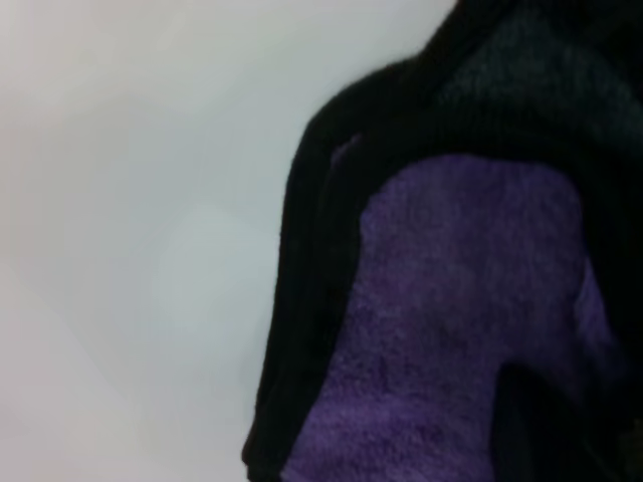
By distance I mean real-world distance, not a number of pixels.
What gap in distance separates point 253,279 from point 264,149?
0.106ft

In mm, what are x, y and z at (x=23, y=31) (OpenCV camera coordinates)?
(-67, -49, 142)

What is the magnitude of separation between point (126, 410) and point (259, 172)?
86 mm

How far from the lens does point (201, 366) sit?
16.0 centimetres

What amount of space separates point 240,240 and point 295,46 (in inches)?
1.80

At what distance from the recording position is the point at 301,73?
124mm

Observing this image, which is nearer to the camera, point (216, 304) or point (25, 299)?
point (216, 304)

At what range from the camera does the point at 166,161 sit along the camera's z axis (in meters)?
0.141

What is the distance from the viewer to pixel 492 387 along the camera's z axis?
0.418 ft

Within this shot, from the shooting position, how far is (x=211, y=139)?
13.6 centimetres

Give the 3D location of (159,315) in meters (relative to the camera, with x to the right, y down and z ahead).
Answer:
(-0.041, 0.018, 0.159)

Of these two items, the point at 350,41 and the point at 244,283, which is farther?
the point at 244,283

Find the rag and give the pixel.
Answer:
(452, 321)

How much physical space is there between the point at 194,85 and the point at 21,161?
0.180ft

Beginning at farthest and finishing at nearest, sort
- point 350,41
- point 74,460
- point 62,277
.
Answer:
1. point 74,460
2. point 62,277
3. point 350,41

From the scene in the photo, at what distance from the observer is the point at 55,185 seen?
0.155 meters

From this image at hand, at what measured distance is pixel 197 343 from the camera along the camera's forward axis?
0.158 m

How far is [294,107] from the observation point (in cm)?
12.7
